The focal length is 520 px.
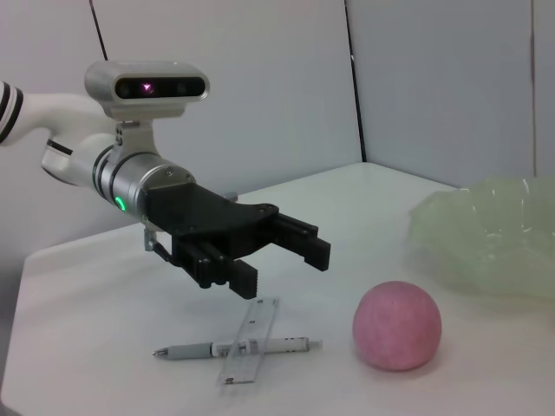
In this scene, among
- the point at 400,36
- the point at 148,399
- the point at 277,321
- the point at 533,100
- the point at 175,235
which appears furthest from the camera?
the point at 400,36

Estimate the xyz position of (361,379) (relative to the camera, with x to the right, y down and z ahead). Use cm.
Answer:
(5.9, 12.9, 40.0)

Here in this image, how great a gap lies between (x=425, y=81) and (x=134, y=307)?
50.7 centimetres

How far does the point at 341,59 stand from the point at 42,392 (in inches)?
27.59

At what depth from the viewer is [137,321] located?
1.797ft

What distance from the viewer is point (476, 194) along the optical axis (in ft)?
1.943

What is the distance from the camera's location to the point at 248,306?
1.770ft

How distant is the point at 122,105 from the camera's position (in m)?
0.389

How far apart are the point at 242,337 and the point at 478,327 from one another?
0.666 ft

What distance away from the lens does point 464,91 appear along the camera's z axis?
0.695m

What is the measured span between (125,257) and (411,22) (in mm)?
523

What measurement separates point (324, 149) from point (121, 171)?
22.89 inches

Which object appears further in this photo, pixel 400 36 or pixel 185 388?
pixel 400 36

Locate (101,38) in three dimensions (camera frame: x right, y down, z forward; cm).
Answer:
(-27.6, -26.0, 80.7)

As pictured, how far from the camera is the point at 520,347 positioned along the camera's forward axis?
406 mm

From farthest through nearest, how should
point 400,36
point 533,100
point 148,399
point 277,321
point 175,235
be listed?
point 400,36
point 533,100
point 277,321
point 148,399
point 175,235

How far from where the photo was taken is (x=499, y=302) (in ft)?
1.543

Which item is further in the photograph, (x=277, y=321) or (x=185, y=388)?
(x=277, y=321)

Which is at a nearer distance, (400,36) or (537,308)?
(537,308)

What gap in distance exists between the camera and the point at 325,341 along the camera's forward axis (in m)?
0.457

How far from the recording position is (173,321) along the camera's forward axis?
1.757 feet

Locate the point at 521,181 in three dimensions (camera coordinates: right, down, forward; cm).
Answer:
(26.3, -3.0, 58.5)

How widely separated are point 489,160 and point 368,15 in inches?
12.76
